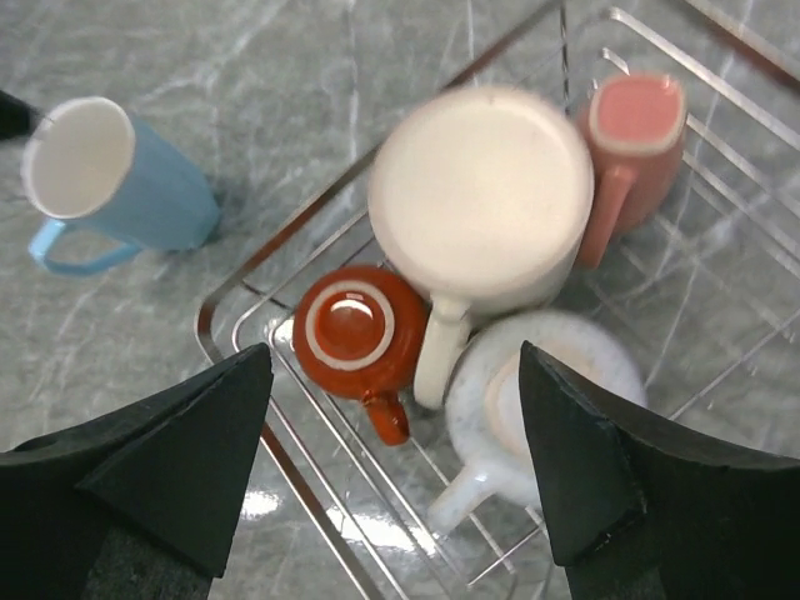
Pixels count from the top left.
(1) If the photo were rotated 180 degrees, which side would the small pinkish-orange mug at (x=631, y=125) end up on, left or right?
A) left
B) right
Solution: A
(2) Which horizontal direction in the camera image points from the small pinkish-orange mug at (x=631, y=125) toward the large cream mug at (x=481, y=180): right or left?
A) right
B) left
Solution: B
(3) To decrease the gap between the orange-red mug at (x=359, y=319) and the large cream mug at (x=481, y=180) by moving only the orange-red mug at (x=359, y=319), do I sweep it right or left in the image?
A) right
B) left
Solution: A
